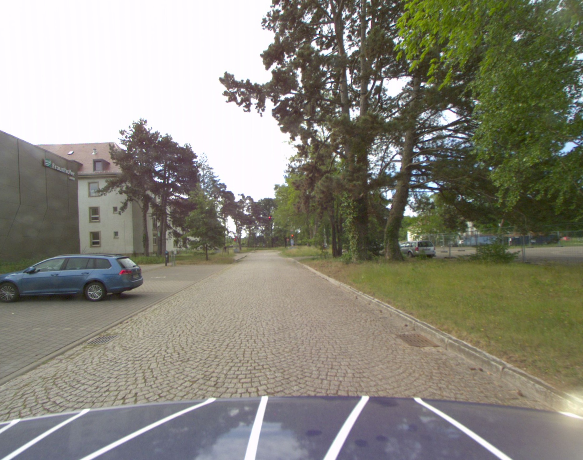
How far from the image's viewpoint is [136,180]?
41.0m

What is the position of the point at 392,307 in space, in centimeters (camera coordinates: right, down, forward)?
(228, 180, 695)

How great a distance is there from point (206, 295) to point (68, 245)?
76.8 ft

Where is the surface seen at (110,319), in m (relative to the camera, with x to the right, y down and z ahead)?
(-4.66, 2.30, 7.12)

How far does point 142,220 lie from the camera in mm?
42410

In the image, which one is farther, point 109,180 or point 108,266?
point 109,180

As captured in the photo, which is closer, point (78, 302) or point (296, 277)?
point (78, 302)

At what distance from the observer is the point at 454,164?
13.3 m

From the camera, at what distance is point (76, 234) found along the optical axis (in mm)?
26961

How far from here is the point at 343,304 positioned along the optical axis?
27.6ft

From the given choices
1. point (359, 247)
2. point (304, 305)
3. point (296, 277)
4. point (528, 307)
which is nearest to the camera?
point (528, 307)

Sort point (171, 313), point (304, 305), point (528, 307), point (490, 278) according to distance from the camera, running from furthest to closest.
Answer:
1. point (490, 278)
2. point (304, 305)
3. point (171, 313)
4. point (528, 307)

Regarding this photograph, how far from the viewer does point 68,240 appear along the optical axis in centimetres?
2570

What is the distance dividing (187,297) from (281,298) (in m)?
3.50

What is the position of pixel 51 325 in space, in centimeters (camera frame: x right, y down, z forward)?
(-574, 228, 651)

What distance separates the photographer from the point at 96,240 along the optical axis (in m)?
39.0

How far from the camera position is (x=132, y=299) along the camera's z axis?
9880mm

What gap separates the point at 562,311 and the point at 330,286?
7302 mm

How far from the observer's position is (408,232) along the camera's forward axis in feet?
199

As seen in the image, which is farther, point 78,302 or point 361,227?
point 361,227

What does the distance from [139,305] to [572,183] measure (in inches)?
472

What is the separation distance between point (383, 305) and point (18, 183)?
26702mm

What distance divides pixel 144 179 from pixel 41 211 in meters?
14.6
